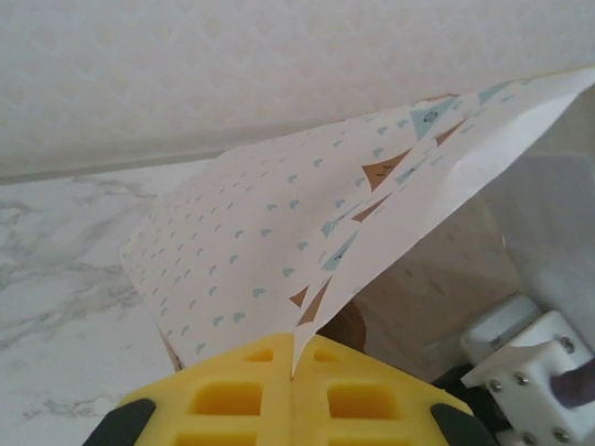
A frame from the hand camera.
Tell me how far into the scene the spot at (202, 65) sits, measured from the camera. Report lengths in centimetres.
56.1cm

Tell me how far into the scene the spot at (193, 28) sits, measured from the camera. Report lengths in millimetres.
518mm

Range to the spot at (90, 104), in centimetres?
56.3cm

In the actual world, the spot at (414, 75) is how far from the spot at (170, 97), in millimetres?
371mm

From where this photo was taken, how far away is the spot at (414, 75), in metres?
0.669m

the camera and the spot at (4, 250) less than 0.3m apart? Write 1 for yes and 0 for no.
0

